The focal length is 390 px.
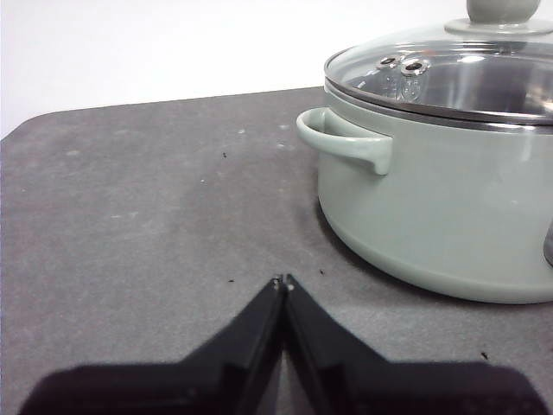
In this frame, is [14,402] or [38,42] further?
[38,42]

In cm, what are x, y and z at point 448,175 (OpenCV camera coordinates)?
(9.3, -1.8, 22.0)

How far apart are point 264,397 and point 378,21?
2.560 ft

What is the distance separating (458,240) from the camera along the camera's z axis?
235 mm

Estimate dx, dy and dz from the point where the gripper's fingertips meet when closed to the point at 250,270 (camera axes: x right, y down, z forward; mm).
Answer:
(-27, 24, 188)

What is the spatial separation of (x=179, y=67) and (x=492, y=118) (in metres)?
0.628

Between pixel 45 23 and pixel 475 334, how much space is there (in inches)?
29.19

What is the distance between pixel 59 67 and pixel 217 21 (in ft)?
0.922

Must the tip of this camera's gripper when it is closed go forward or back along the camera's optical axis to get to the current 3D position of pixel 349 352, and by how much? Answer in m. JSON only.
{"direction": "back", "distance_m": 0.051}

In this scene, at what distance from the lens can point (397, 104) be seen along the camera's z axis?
228 mm

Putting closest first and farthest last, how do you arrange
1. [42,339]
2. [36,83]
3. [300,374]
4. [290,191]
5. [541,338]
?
[300,374] → [541,338] → [42,339] → [290,191] → [36,83]

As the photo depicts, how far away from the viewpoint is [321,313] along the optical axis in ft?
0.332

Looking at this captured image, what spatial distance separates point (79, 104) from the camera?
0.711 metres

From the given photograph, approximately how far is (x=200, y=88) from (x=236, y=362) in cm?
72.8

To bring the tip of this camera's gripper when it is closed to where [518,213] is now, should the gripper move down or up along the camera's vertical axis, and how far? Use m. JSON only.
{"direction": "up", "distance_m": 0.024}

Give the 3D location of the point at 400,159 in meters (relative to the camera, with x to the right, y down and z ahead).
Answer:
(0.070, -0.029, 0.233)

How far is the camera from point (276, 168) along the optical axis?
1.556ft

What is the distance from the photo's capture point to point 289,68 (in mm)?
758

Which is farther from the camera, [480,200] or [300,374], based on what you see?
[480,200]

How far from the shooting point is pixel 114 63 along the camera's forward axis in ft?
2.259

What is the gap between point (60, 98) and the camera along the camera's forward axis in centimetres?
69.9

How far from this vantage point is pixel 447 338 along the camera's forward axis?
0.833 feet

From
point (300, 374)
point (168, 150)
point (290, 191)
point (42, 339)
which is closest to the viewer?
point (300, 374)

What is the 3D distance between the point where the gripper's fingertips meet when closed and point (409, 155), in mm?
133

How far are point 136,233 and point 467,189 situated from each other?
287mm

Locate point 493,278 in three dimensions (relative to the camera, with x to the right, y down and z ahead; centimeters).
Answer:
(12.9, 4.3, 24.1)
